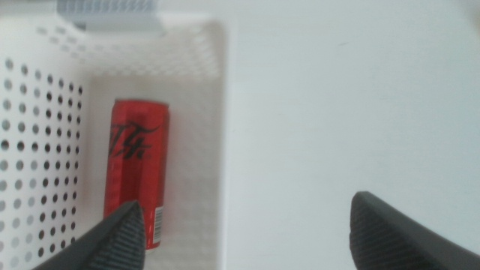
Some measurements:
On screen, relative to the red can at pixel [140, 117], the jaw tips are lower.
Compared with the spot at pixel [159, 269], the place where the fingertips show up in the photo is higher.
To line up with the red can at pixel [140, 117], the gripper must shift left.
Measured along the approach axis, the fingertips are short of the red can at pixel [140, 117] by 7 in.
